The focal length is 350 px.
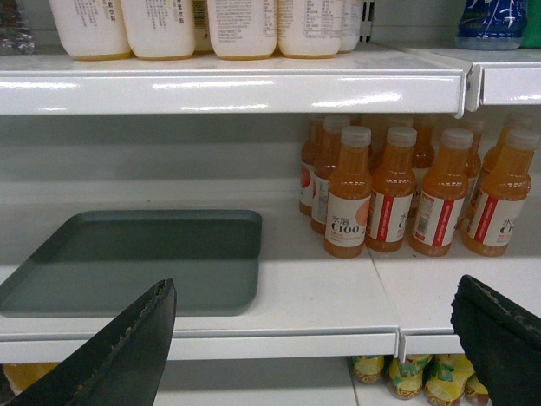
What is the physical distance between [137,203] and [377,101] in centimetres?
55.8

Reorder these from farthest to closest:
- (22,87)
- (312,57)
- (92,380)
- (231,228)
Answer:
1. (231,228)
2. (312,57)
3. (22,87)
4. (92,380)

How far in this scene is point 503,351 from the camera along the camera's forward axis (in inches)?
3.05

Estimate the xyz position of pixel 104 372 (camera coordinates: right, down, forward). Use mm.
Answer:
(-32, 33, 66)

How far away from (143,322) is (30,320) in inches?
18.28

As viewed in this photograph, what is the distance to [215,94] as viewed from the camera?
0.971 feet

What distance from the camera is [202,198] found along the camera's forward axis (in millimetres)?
717

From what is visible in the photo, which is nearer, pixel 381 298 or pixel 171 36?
pixel 171 36

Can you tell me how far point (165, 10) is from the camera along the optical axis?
1.047 feet

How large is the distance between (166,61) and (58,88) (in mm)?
99

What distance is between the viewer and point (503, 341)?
7.7 cm

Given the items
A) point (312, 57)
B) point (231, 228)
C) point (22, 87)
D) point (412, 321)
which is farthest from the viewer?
point (231, 228)

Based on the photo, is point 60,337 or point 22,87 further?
point 60,337

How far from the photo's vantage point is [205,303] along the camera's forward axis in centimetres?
44.7

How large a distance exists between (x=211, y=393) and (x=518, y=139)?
2.186ft

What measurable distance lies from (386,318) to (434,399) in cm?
30.9

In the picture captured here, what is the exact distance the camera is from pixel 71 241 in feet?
1.911

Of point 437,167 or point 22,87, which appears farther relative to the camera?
point 437,167

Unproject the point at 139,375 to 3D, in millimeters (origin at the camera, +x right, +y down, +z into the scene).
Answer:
(-31, 40, 80)

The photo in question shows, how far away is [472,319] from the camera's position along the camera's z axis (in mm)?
87

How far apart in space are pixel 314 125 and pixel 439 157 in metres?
0.205

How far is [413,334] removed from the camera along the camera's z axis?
0.421 metres

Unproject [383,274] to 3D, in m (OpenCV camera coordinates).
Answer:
(0.169, 0.107, 0.511)
